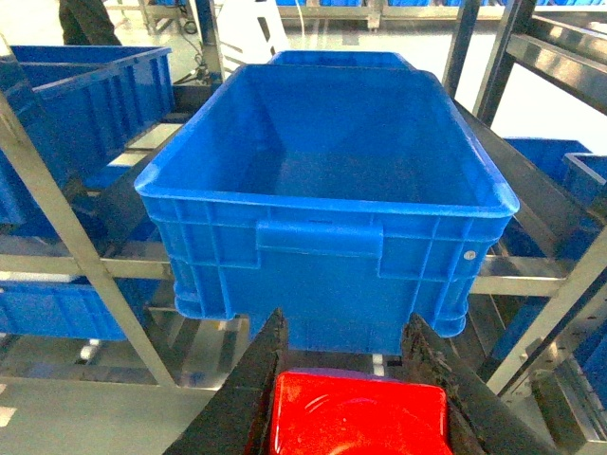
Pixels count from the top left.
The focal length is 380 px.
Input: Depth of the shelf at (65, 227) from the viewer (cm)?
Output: 47.5 centimeters
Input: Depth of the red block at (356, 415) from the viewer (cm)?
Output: 6.4 centimeters
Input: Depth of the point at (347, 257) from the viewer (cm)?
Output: 32.6 centimeters
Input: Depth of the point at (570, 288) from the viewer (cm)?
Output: 49.0 centimeters
